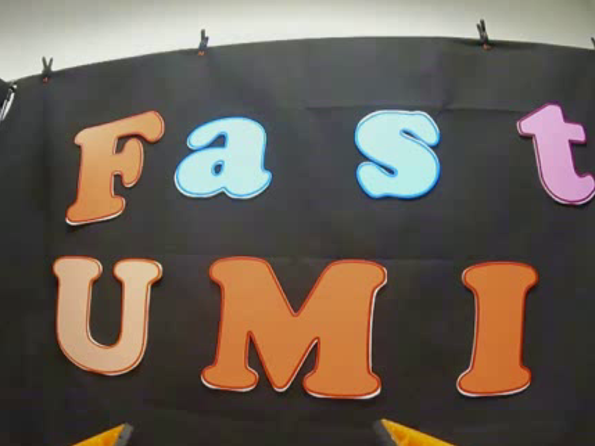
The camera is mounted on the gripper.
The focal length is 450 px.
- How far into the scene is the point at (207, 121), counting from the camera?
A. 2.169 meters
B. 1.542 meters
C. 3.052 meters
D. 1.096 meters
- D
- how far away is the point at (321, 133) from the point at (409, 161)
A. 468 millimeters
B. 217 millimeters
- B
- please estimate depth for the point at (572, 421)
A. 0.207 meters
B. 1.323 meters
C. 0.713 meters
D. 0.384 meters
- C
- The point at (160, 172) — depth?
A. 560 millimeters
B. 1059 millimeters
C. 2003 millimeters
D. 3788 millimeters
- B
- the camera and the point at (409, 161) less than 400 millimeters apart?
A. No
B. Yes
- A
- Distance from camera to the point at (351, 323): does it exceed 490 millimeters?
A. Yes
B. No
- A
